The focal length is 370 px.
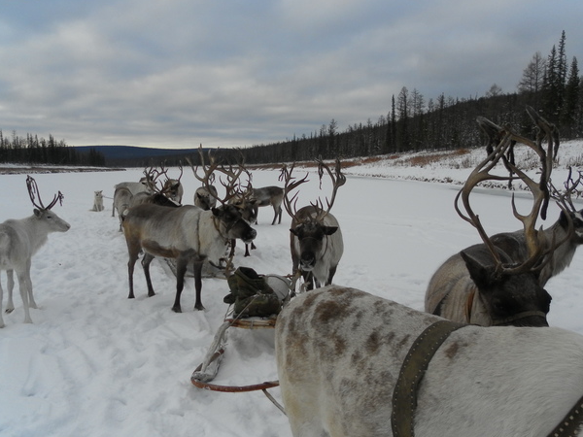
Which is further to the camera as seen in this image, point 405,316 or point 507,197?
point 507,197

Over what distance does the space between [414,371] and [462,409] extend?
20 cm

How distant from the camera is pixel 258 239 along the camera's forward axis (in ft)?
36.9

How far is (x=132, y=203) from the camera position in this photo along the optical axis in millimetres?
10982

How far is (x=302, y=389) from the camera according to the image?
1897 mm

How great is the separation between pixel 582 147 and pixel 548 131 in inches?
1346

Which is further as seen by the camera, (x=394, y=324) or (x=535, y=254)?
(x=535, y=254)

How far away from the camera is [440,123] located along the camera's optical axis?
72.1 metres

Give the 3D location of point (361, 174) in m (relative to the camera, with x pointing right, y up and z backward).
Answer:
(8.08, 5.04, -42.26)

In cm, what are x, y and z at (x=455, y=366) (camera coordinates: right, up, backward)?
(63, -57, -140)

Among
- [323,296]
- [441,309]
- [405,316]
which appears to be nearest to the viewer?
[405,316]

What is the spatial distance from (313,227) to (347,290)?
3291mm

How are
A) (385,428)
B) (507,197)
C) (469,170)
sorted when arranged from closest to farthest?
(385,428) < (507,197) < (469,170)

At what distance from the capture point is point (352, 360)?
5.51 ft

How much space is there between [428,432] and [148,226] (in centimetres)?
606

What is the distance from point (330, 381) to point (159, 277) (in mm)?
6410

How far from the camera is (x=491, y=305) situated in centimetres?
240

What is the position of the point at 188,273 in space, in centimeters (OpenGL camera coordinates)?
(-211, -113, -744)

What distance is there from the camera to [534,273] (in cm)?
247

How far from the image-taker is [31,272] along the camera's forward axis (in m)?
7.28

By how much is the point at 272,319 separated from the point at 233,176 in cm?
414

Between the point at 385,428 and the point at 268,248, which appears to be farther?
the point at 268,248

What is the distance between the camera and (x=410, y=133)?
242 ft
